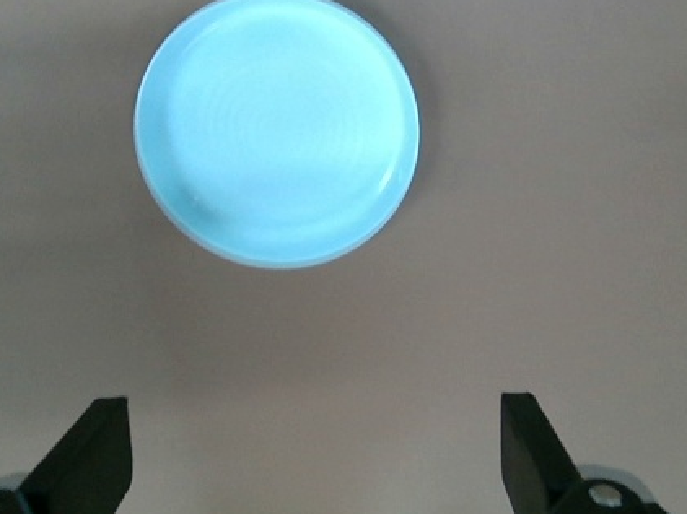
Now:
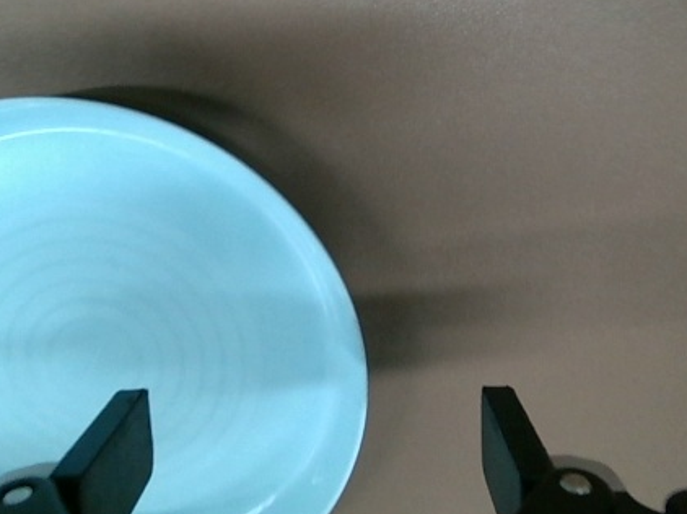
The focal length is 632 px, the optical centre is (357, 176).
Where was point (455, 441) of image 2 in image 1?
[465, 177]
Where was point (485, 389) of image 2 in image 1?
on the gripper
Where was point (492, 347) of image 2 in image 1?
[484, 123]
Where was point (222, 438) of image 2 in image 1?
[345, 176]
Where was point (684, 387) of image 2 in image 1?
[583, 145]
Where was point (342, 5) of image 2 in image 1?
out of view
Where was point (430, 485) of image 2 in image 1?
[452, 202]
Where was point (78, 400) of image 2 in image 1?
[271, 156]
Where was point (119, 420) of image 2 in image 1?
on the gripper
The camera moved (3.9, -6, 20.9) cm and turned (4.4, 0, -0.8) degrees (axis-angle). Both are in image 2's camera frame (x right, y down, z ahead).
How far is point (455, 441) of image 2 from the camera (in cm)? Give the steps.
Match in image 1: (465, 177)
Lens distortion: small
Corrected for the turn = (465, 177) rotated by (-4.4, 0, 0.8) degrees = (465, 227)
Disparity in y = 227 − 441 = -214 px
Pixels from centre = 227 − 176 = 51 px
Depth = (focal length × move down − pixels from centre × move ahead) ÷ disparity = (632 × (-6) − 51 × 20.9) ÷ (-214) = (-3792 − 1065.9) ÷ (-214) = -4857.9 ÷ (-214) = 22.7 cm
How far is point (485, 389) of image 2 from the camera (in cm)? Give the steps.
Match in image 1: it moves with the camera, so can't triangulate
Depth by eye ≈ 14.7 cm
